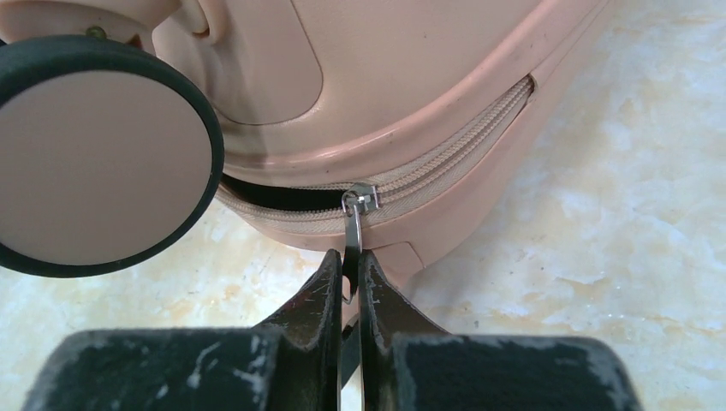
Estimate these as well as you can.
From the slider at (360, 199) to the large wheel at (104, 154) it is 3.1 inches.
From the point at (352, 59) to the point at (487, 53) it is 1.7 inches.
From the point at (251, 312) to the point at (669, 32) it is 14.5 inches.
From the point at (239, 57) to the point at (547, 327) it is 8.3 inches.
